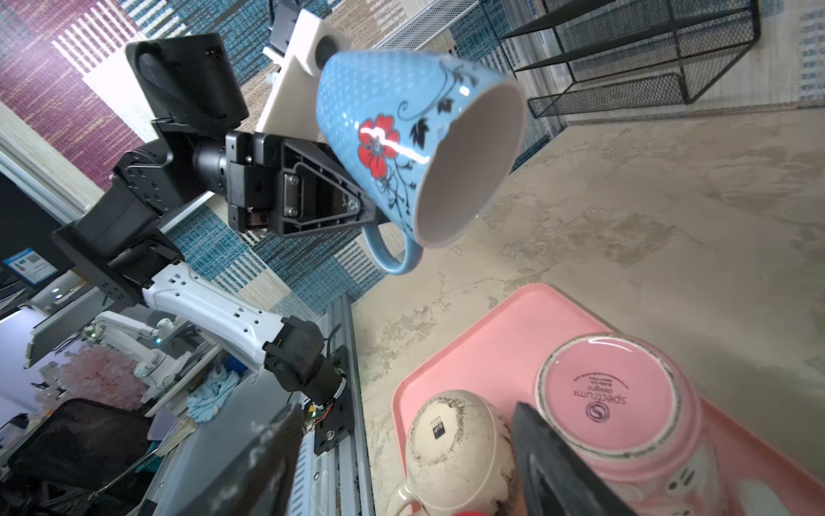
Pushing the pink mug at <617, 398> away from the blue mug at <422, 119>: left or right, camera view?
right
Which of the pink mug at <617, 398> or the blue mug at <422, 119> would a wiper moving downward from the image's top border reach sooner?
the blue mug
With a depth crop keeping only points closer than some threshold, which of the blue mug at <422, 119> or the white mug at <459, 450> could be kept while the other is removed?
the blue mug
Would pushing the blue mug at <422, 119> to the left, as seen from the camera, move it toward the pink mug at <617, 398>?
no
